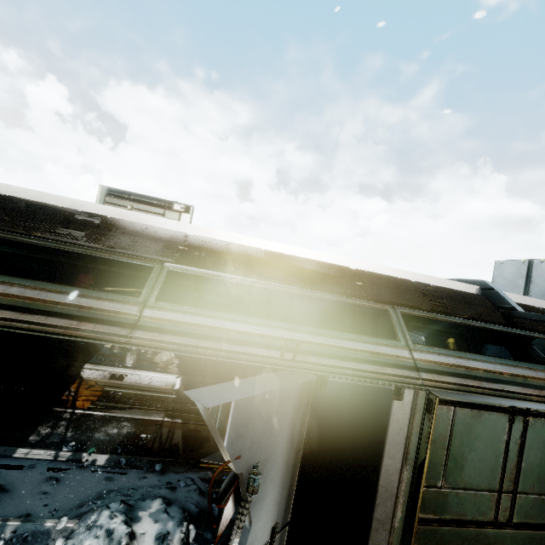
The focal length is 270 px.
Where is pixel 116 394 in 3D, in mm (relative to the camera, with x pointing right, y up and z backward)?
(-4516, -3531, -7875)

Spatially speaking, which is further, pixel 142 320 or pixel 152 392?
pixel 152 392

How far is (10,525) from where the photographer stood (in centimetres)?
345

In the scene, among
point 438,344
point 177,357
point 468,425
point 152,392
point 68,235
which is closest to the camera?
point 468,425

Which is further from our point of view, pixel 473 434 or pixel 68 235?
pixel 68 235

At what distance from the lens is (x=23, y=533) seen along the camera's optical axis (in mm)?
3389

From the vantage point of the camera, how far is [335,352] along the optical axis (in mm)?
3512

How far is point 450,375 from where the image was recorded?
12.2ft

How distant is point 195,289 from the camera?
5.56 m

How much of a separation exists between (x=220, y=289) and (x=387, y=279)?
5848 mm

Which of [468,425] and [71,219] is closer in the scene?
[468,425]

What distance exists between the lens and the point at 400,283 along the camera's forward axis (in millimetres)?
6125

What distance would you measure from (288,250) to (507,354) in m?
13.3

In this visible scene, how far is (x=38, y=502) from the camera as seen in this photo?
417 cm

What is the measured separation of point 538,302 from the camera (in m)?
7.27

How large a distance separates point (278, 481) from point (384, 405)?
149 centimetres

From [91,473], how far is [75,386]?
366cm

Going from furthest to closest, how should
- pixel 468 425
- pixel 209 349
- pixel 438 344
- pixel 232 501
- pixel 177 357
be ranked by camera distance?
1. pixel 438 344
2. pixel 177 357
3. pixel 468 425
4. pixel 209 349
5. pixel 232 501

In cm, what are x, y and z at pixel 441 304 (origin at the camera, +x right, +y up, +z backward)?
(367, -69, -592)

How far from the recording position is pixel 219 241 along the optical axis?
5605 millimetres

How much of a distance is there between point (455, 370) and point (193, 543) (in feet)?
14.0

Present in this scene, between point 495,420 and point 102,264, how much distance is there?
10404 mm

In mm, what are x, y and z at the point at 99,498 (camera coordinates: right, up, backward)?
(-2755, -3594, -4332)
